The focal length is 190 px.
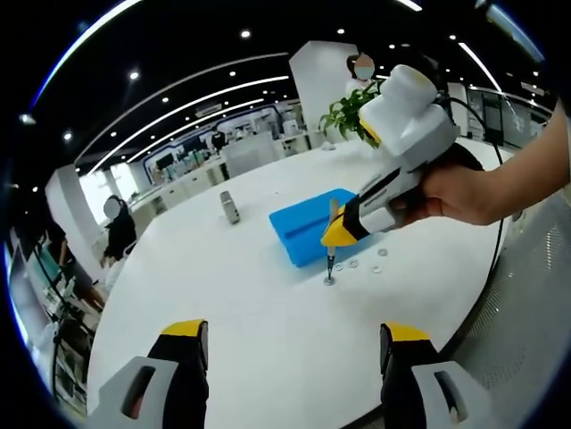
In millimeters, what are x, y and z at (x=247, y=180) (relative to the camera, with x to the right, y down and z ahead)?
(-228, -230, 869)

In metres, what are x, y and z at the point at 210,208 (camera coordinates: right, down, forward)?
(-0.336, -0.080, 0.692)

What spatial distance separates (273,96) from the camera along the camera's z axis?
377.1cm

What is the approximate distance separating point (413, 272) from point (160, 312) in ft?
1.50

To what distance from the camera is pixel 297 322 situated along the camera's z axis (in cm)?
22.2

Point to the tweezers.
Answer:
(329, 263)

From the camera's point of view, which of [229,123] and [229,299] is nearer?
[229,299]

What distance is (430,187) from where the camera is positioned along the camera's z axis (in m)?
0.12

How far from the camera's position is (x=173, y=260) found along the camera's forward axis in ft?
1.43

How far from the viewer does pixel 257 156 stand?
1.59 m

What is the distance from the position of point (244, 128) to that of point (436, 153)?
4.77 meters

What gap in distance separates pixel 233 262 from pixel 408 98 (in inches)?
14.80

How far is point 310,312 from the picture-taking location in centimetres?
23.0

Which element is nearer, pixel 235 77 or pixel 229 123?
pixel 235 77

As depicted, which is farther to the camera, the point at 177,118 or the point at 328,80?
the point at 177,118

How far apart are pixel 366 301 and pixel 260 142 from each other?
1665 mm

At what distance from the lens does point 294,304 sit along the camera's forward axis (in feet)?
0.81

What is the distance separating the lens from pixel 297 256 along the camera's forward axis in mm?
290
